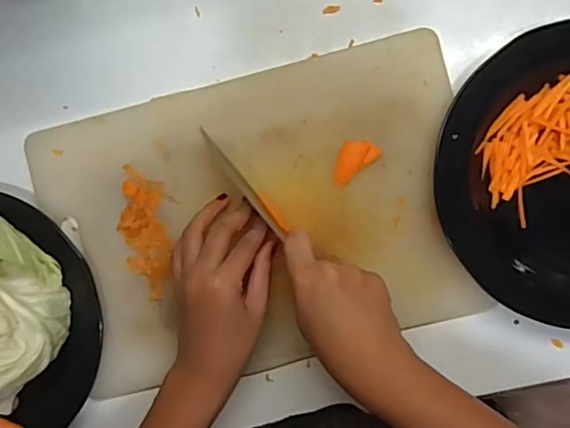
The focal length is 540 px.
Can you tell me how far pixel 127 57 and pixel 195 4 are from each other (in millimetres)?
72

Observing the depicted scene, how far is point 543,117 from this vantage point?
1.400ft

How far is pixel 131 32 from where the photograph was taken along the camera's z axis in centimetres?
45.1

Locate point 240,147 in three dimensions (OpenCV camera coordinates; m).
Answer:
(-0.036, -0.054, 0.436)

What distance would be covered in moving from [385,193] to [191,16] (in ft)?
0.712

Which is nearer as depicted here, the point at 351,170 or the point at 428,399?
the point at 428,399

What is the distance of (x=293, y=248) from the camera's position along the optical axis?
15.62 inches

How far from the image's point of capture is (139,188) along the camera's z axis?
1.443 feet

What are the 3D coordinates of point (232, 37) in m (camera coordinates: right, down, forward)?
(-0.044, -0.147, 0.450)

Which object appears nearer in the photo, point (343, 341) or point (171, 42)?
point (343, 341)

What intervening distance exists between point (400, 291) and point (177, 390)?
187 millimetres

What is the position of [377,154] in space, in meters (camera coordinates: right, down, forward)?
(0.074, -0.047, 0.435)

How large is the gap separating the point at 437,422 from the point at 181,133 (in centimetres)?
28.3

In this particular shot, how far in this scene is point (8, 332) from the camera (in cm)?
39.0

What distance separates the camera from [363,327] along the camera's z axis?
1.198ft

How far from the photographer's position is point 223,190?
43.7 centimetres

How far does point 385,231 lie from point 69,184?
0.269m

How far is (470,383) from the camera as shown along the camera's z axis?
446 millimetres

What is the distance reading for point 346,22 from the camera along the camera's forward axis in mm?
449

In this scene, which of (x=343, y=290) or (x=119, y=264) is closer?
(x=343, y=290)

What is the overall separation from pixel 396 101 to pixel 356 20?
0.250 feet
